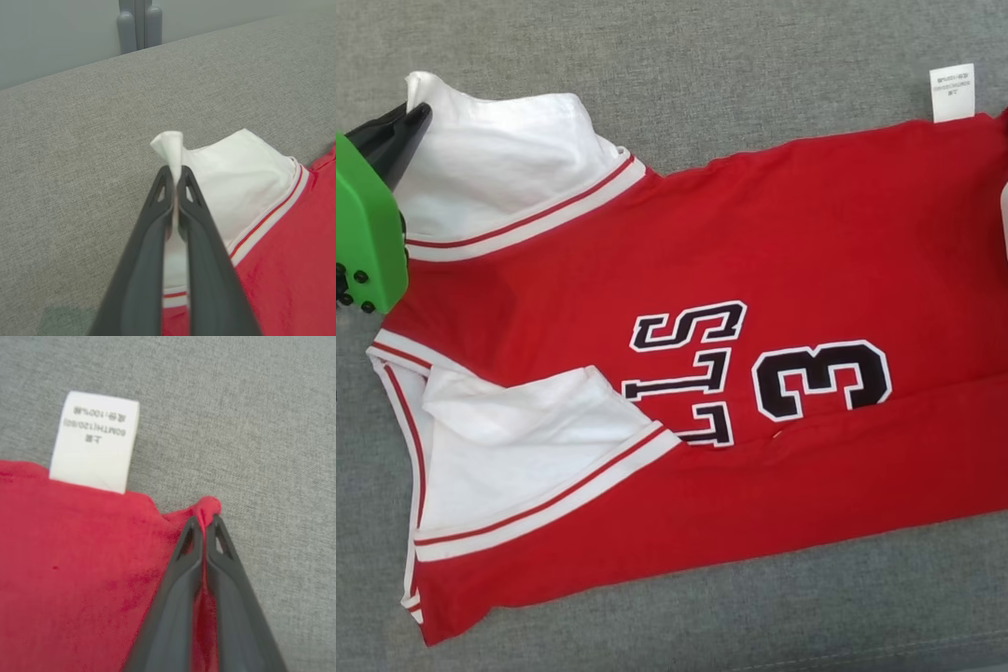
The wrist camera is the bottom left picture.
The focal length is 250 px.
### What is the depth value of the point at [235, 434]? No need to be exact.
approx. 5 inches

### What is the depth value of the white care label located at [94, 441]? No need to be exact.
approx. 4 inches

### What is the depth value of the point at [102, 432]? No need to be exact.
approx. 4 inches

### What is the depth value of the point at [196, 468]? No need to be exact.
approx. 5 inches

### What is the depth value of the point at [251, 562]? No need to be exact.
approx. 4 inches

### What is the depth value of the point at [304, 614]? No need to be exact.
approx. 4 inches

